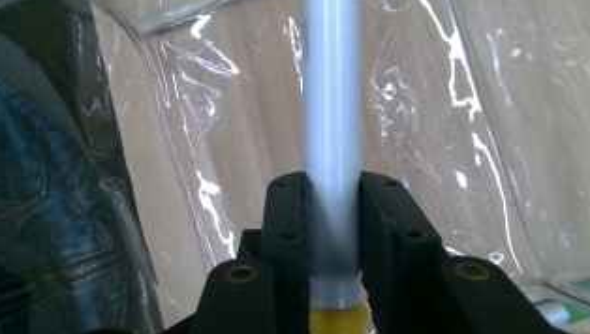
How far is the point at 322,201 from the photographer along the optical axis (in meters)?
0.103

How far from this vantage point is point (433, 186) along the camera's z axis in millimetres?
254

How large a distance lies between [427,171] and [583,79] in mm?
113

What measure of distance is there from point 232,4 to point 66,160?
0.157 meters

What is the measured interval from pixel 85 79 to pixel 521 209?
0.295 meters

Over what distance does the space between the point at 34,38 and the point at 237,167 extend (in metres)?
0.187

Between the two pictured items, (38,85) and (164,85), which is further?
(38,85)

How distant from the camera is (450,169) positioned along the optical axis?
0.254 meters

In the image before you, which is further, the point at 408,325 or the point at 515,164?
the point at 515,164

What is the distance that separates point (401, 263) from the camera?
0.241ft

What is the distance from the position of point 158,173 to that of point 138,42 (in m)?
0.084

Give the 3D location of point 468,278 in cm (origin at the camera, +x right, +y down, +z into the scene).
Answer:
(2.9, 1.9, 6.7)

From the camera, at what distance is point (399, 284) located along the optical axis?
0.074m

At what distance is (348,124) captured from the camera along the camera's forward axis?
10.2cm

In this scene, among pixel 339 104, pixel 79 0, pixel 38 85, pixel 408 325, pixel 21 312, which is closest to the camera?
pixel 408 325

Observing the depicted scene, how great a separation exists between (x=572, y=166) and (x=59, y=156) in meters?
0.340

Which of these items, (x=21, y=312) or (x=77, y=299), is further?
(x=77, y=299)

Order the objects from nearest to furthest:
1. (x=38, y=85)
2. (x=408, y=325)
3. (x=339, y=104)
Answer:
1. (x=408, y=325)
2. (x=339, y=104)
3. (x=38, y=85)

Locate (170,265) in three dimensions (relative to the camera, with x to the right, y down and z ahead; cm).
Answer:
(-7.9, 6.3, 25.8)

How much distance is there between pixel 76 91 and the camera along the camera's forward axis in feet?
0.929

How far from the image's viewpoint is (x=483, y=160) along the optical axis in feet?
0.831

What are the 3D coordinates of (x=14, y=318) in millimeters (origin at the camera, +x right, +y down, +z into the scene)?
(-161, 87, 232)

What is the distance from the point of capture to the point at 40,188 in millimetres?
277
